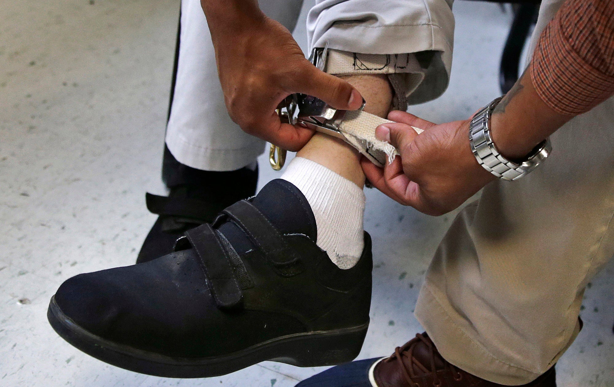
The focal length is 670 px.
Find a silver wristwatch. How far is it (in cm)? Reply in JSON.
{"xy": [493, 155], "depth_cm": 53.5}
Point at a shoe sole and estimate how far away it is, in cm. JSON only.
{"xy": [216, 365], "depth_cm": 59.1}
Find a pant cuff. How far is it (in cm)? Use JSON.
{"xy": [213, 155], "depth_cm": 75.5}
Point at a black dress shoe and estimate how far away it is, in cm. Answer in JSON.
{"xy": [224, 297], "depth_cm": 57.6}
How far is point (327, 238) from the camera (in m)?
0.626
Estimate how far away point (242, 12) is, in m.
0.606
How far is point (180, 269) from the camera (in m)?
0.589
